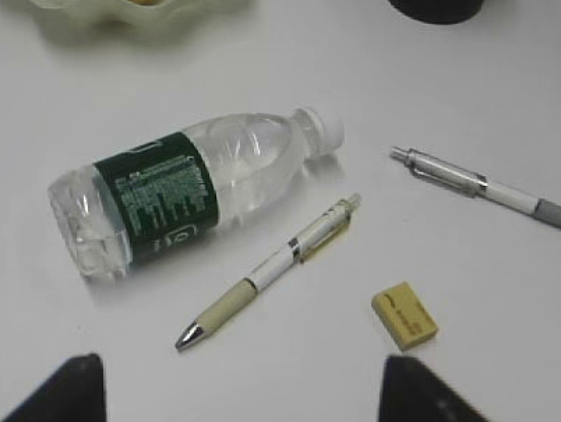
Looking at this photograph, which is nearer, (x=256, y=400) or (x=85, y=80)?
(x=256, y=400)

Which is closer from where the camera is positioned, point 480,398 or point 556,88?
point 480,398

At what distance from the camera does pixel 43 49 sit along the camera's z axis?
49.0 centimetres

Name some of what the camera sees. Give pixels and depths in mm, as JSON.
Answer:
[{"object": "bottle", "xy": [177, 192], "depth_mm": 363}]

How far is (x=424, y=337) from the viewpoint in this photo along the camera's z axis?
376 mm

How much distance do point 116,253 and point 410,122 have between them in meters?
0.23

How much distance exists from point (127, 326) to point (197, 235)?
7.0 centimetres

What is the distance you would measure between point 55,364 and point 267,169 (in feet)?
0.51

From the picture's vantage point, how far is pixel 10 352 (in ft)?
1.16

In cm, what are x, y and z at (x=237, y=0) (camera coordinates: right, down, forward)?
(-3.4, -16.4, 53.9)

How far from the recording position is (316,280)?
398 millimetres

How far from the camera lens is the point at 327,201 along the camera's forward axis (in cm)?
43.2

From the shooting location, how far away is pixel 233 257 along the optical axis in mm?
401

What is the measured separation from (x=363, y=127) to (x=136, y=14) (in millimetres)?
175

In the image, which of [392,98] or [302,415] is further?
[392,98]

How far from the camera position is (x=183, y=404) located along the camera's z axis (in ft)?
1.14

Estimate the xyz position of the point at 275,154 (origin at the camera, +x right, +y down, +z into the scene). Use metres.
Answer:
(-0.003, -0.032, 0.393)

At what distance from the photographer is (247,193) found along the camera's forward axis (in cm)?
38.9
